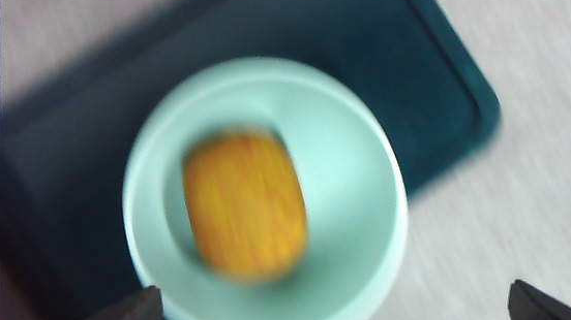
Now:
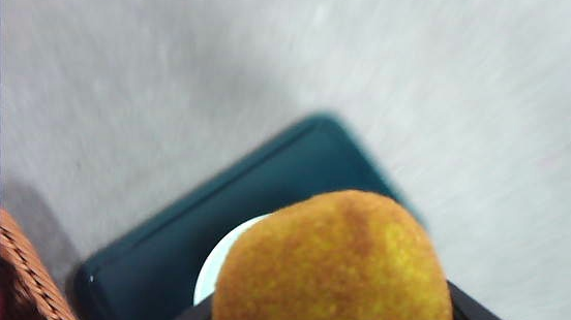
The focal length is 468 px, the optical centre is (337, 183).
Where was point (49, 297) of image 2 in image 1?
out of view
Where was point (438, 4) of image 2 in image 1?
out of view
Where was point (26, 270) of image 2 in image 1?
out of view
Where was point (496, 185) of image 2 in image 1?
out of view
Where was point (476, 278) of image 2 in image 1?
[565, 190]
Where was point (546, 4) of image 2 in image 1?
out of view
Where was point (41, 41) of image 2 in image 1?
out of view
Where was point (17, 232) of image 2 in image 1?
out of view
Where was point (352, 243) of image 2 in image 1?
moved
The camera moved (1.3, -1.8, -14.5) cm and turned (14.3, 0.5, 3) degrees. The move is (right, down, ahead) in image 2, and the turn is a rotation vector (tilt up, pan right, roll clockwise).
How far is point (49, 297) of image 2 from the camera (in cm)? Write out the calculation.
In image 1: out of view, so can't triangulate
Depth by eye ≈ 32.2 cm
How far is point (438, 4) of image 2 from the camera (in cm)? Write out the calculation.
In image 1: out of view, so can't triangulate
Depth by eye ≈ 50.2 cm
